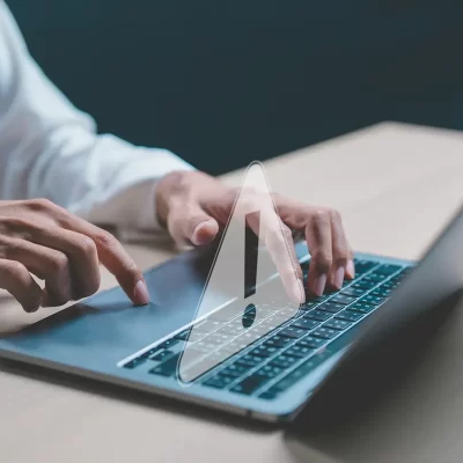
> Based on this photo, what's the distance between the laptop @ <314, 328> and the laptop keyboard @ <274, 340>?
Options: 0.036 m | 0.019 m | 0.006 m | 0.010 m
0.036 m
